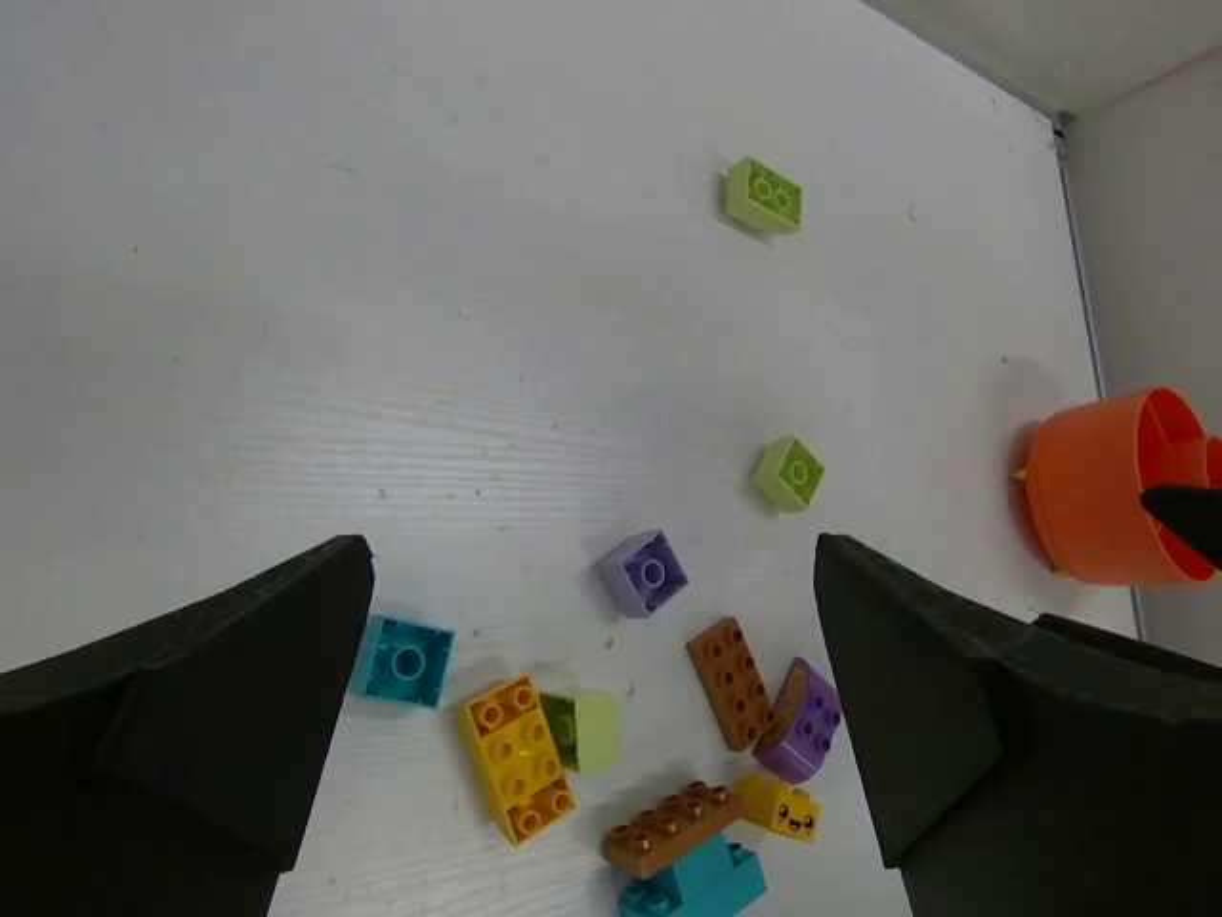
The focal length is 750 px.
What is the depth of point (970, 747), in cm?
8.5
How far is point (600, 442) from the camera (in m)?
0.384
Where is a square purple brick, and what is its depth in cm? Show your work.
Pixel: (642, 574)
Endpoints: (611, 596), (673, 554)
Size in pixels = sqrt((673 - 611)^2 + (596 - 554)^2) = 75 px
Physical size ≈ 3.7 cm
Distance = focal length * physical size / size in pixels = 750 * 3.7 / 75 = 37.0 cm
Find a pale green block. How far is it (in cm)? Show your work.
Pixel: (760, 199)
Endpoints: (726, 180), (801, 218)
Size in pixels = sqrt((801 - 726)^2 + (218 - 180)^2) = 84 px
Physical size ≈ 5.3 cm
Distance = focal length * physical size / size in pixels = 750 * 5.3 / 84 = 47.3 cm
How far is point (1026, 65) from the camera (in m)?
0.732
